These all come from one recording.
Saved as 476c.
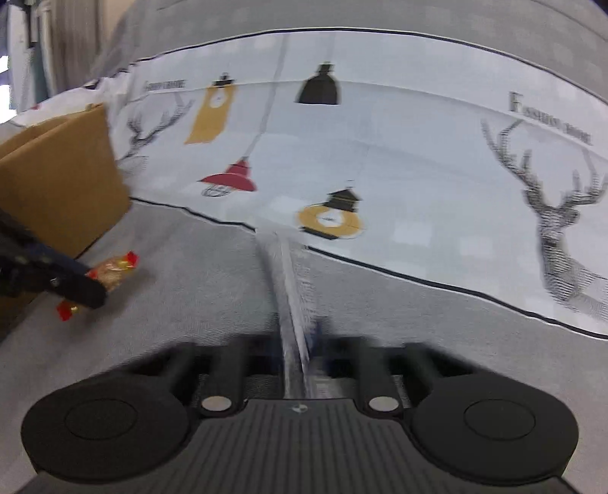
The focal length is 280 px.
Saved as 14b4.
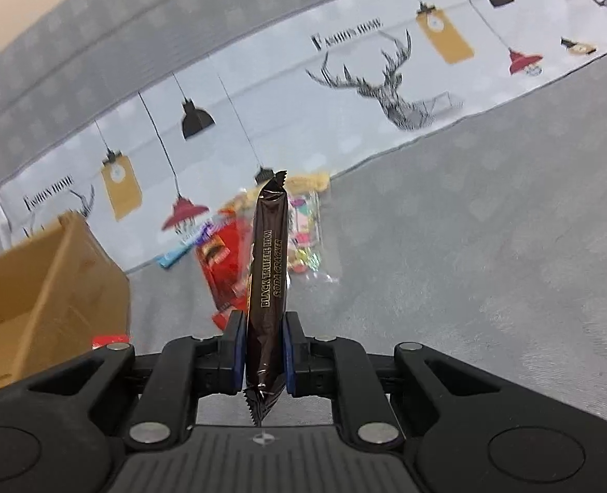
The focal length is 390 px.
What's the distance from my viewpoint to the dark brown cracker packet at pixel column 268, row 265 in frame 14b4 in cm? 15.2
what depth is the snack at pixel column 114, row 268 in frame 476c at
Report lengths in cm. 15.9
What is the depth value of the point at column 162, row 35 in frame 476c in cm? 39.0
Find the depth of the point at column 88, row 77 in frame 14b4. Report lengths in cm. 57.2
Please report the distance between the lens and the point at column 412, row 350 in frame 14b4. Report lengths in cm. 9.1
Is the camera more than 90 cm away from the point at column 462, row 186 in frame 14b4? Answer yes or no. no
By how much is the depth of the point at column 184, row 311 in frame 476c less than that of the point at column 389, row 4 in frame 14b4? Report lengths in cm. 38.2
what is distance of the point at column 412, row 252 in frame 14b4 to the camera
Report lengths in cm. 36.1
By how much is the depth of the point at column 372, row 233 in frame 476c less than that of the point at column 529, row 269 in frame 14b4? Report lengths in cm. 4.7
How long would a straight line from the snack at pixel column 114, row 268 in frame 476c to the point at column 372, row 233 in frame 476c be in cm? 20.8
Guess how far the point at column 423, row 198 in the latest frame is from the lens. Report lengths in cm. 41.2
